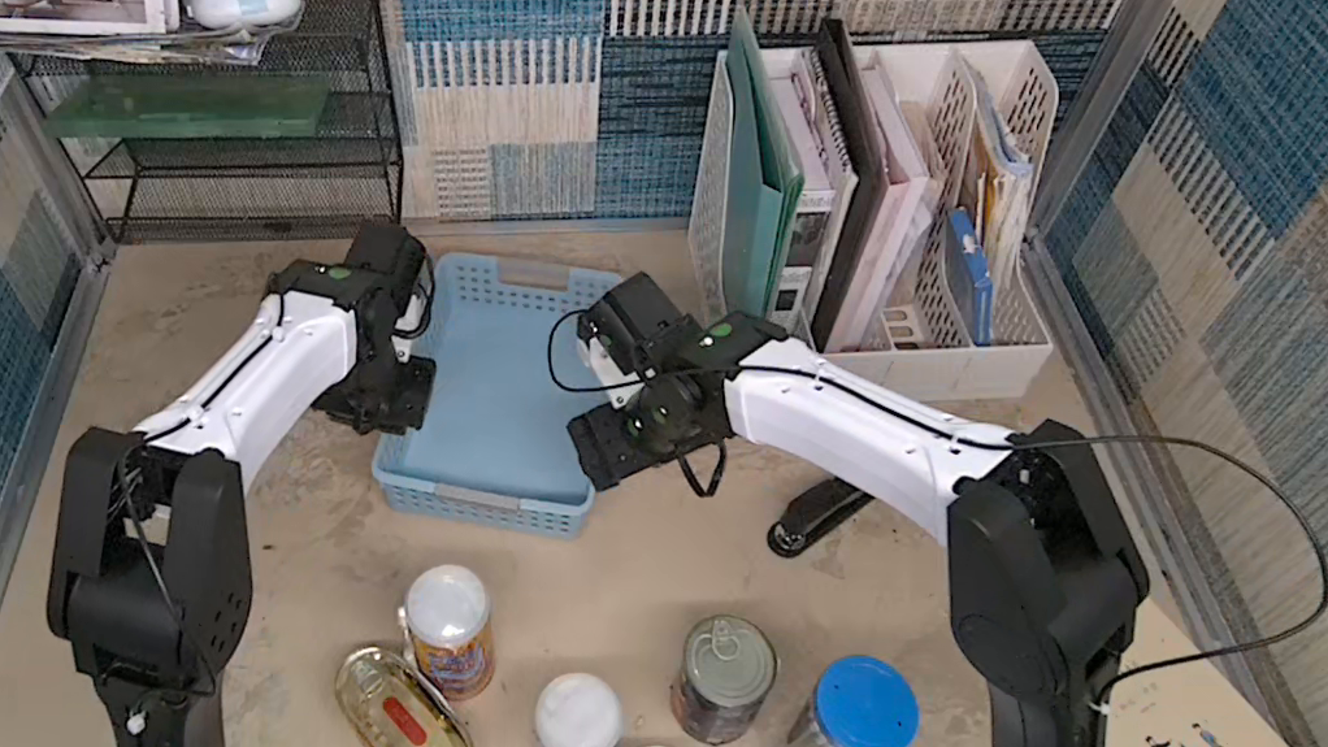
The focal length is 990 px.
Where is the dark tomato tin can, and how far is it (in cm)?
(729, 668), 78.4 cm
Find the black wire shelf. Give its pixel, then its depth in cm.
(270, 112), 101.9 cm
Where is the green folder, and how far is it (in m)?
(763, 186), 0.830 m
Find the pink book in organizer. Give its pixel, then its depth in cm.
(889, 274), 99.3 cm
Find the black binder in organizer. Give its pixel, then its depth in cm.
(840, 55), 93.9 cm
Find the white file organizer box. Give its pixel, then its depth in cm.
(901, 187), 83.7 cm
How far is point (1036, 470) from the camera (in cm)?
55.2
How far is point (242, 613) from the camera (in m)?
0.562
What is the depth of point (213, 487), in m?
0.512
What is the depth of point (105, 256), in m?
1.227
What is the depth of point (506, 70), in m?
1.107
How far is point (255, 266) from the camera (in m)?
1.193
